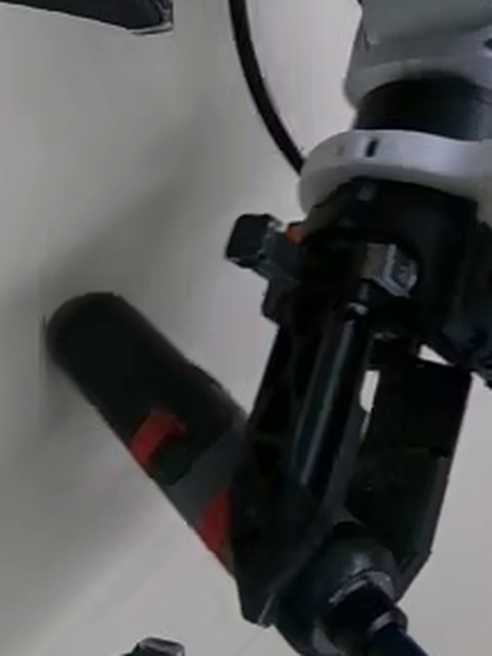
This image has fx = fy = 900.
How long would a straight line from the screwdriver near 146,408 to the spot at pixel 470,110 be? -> 12.3 centimeters
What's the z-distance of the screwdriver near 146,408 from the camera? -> 26.2 centimeters
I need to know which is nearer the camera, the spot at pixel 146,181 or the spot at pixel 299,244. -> The spot at pixel 299,244
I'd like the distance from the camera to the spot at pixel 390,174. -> 23.0 centimeters
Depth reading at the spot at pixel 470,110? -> 23.3 centimeters
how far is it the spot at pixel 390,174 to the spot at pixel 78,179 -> 12.6 centimeters
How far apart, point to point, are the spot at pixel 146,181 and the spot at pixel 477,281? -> 14.5 centimeters
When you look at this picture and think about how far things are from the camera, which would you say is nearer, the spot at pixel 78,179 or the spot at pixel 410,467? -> The spot at pixel 410,467
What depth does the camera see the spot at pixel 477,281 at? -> 22.7 centimeters
